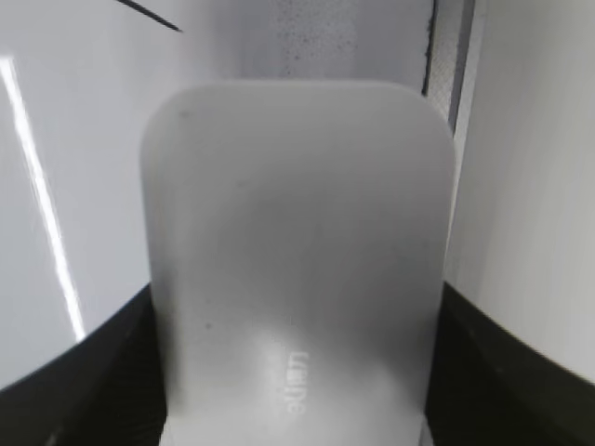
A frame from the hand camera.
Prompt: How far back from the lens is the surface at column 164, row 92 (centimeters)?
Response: 18.7 centimeters

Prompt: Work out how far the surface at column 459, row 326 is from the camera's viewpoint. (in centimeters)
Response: 8.9 centimeters

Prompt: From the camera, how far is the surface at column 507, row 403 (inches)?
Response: 2.7 inches

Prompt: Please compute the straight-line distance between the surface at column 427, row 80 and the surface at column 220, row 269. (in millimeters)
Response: 127 millimeters

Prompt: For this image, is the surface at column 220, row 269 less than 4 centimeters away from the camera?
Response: nope

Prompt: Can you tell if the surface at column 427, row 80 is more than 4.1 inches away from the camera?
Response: yep

